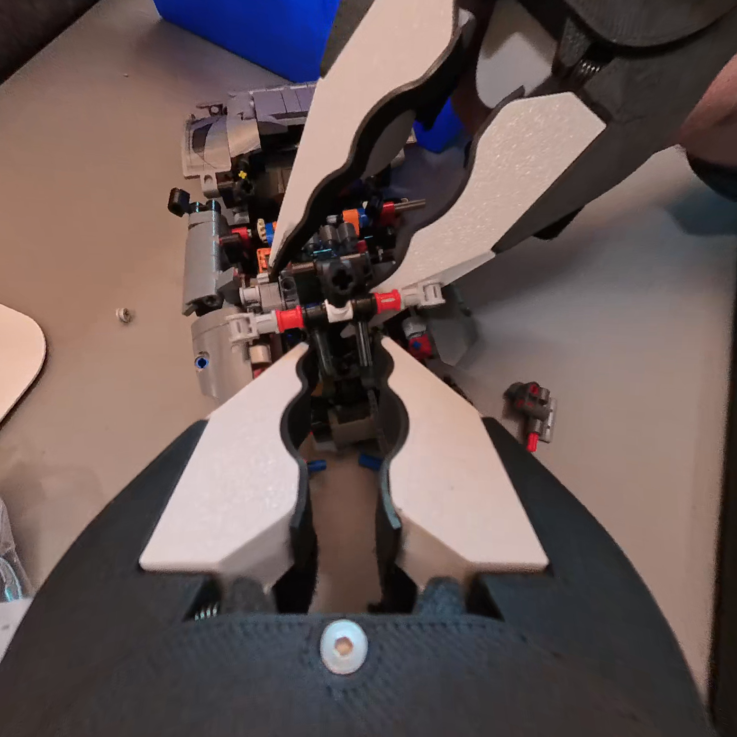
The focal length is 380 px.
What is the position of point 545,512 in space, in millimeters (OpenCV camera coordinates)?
(33, 27, 72)

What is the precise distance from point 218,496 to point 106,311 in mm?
186

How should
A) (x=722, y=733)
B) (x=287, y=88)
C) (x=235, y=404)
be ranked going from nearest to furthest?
(x=235, y=404)
(x=722, y=733)
(x=287, y=88)

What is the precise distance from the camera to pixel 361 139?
0.124m

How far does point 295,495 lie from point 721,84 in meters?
0.197

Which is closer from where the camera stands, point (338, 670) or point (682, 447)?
point (338, 670)

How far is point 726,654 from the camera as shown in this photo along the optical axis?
0.155 m

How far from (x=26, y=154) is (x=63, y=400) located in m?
0.187

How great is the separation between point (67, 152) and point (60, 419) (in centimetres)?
19.1

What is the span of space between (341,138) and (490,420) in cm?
9.8

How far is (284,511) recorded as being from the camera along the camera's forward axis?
0.228 feet

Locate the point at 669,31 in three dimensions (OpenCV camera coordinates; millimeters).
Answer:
(69, -78, 96)

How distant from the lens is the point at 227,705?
0.042 metres

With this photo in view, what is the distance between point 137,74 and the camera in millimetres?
286

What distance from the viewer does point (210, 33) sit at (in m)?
0.297

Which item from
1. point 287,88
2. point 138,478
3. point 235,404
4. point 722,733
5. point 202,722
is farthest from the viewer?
point 287,88

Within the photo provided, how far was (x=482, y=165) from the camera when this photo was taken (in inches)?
4.60

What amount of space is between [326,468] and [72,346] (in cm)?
15.1

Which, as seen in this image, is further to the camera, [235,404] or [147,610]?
[235,404]

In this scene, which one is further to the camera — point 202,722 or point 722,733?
point 722,733

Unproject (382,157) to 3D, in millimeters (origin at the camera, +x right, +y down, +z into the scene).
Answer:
(5, -85, 159)

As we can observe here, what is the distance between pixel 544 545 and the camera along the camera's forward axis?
0.217 ft

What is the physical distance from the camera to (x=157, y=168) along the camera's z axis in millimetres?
250
